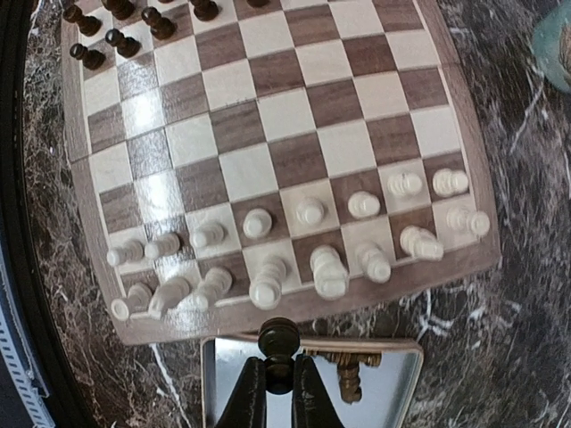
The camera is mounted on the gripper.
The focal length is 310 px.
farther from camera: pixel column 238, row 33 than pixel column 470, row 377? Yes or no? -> No.
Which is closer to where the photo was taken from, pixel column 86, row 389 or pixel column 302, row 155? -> Pixel column 302, row 155.
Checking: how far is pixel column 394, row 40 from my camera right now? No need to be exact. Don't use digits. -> Seventeen centimetres.
